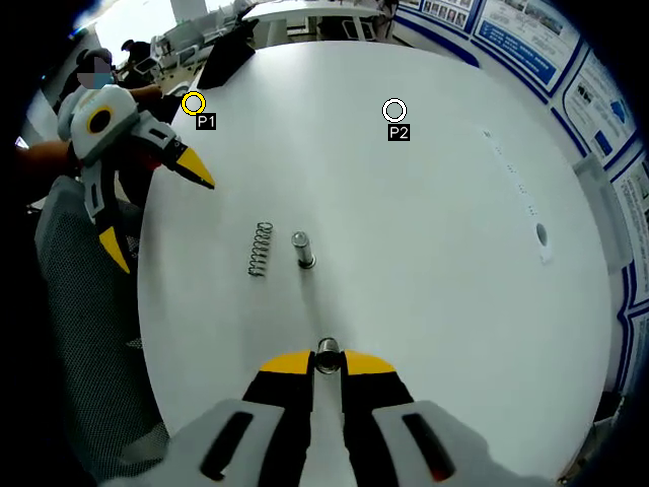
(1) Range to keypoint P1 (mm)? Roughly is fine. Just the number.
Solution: 293
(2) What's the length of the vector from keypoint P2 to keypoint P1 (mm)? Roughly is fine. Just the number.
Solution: 390
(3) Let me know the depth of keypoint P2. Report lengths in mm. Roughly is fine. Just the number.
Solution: 281
